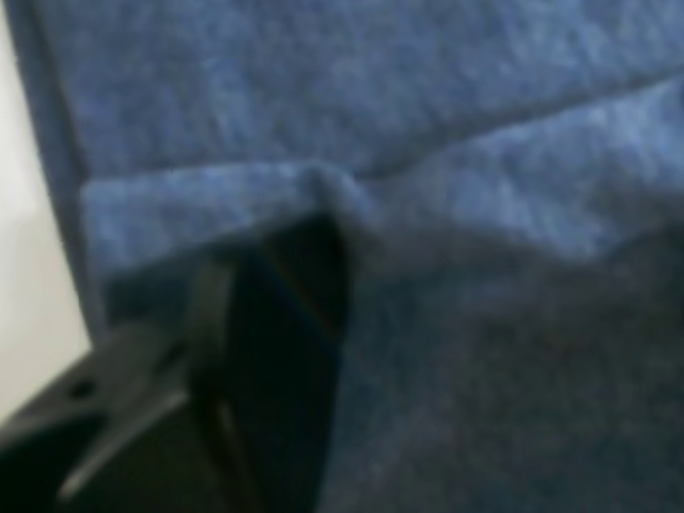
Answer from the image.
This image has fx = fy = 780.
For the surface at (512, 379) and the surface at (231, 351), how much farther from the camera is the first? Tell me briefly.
Close to 2.3 cm.
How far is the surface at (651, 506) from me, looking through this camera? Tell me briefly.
Looks like 10.7 cm.
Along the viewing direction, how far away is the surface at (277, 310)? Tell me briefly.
9.8 cm.
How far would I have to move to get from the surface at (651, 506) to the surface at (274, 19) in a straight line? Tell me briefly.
9.7 cm
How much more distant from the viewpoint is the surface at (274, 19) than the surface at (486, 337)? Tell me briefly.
That's about 2.6 cm.
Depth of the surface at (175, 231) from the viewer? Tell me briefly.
Its depth is about 12.5 cm.
